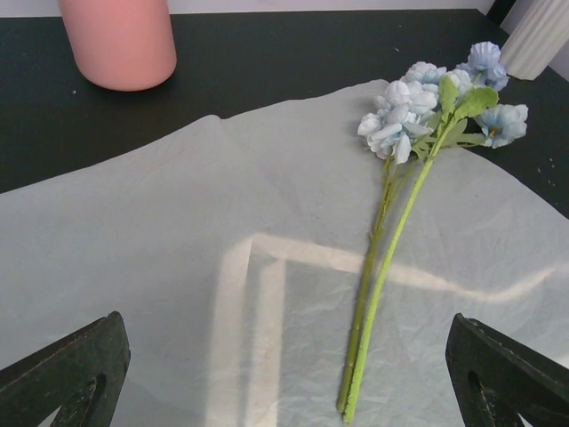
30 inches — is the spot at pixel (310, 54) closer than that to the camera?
Yes.
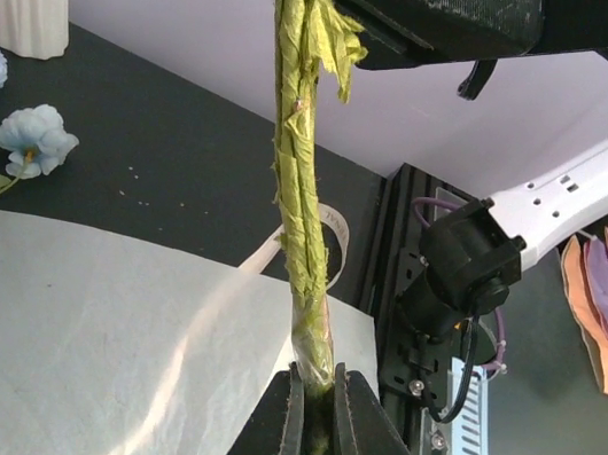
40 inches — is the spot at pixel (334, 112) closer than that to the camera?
Yes.
